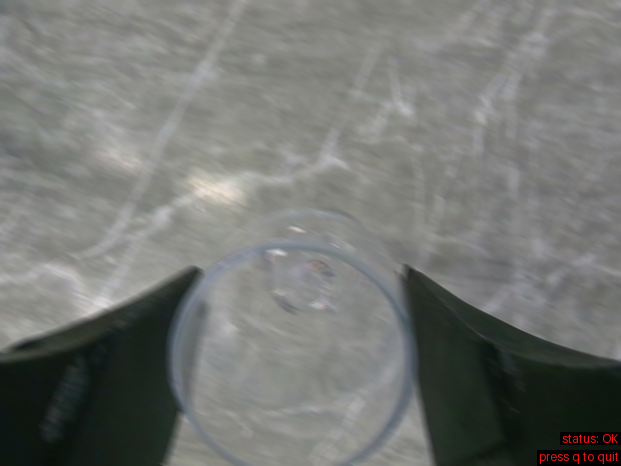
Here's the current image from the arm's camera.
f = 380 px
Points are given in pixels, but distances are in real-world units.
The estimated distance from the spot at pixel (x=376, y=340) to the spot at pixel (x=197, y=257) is 152 millimetres.
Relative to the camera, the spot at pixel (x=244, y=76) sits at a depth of 298 millimetres.
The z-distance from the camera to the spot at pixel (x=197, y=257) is 300 millimetres.
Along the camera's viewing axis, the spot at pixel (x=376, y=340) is 284 millimetres out.
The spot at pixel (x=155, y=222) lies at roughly 301 millimetres from the camera.
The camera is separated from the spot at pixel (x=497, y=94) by 291 millimetres.
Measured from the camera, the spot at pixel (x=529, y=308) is 292 millimetres away.
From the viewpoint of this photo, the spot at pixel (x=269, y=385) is 291 millimetres away.
